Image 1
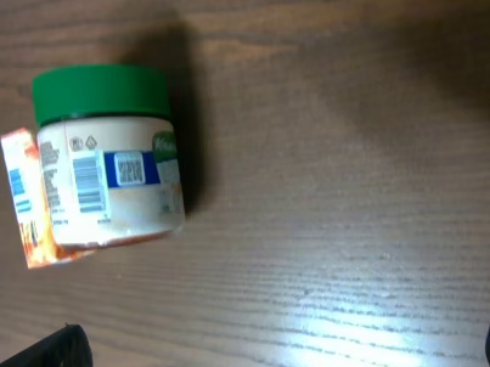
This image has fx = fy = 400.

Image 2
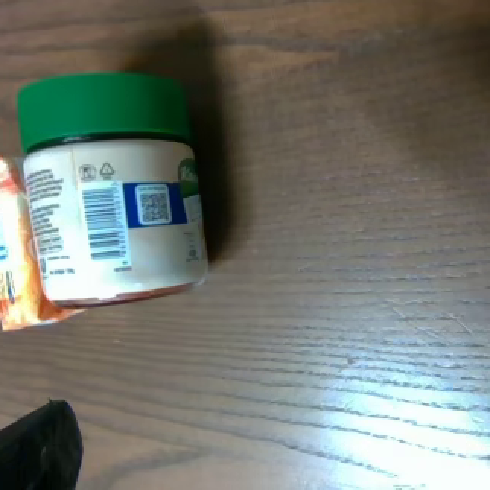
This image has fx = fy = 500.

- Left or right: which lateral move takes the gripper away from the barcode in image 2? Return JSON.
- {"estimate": "right"}
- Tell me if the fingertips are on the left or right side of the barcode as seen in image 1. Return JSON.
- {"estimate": "right"}
